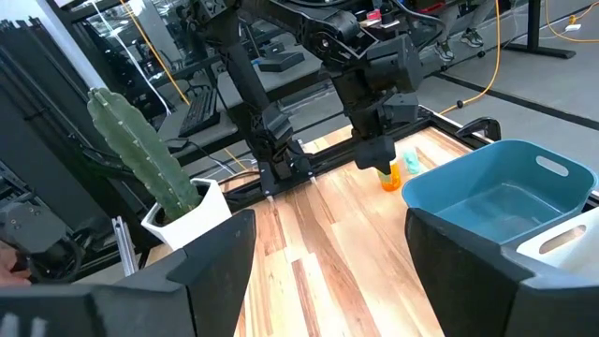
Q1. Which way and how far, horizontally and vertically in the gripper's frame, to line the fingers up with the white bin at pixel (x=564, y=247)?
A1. Right 10.8 in / down 5.6 in

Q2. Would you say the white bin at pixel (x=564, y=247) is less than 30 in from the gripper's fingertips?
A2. Yes

